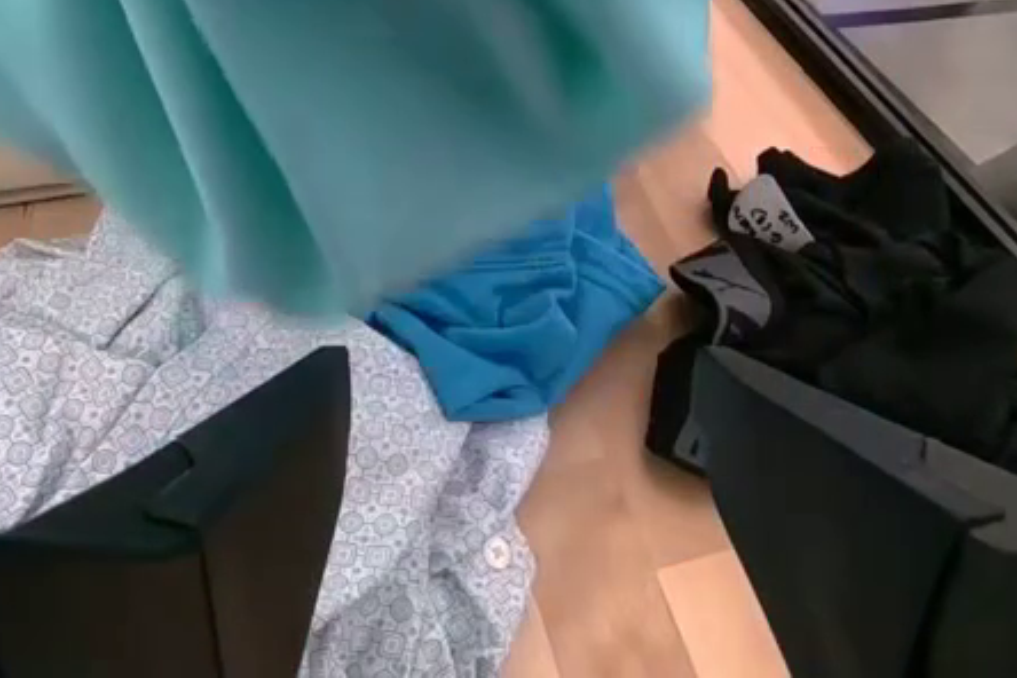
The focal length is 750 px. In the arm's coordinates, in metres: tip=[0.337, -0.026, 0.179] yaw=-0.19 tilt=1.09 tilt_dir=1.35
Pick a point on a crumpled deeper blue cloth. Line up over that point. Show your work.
Crumpled deeper blue cloth: pixel (511, 321)
Going straight down, the gripper lands: below the picture
Error right in the picture ≈ 0.023 m
Error up in the picture ≈ 0.125 m
Picture right, in the arm's axes = (cos(yaw), sin(yaw)) = (cos(-0.19), sin(-0.19)) = (0.982, -0.189)
Picture up, in the arm's axes = (-sin(yaw), cos(yaw)) = (0.189, 0.982)
Move = error right × picture right + error up × picture up = 0.023 × (0.982, -0.189) + 0.125 × (0.189, 0.982) = (0.046, 0.118) m
New position = tip + move = (0.337, -0.026) + (0.046, 0.118) = (0.383, 0.092) m
Length of the move = √(0.046² + 0.118²) = 0.127 m
Lined up before moving (within 0.02 m)? 0.127 ≥ 0.02, so no
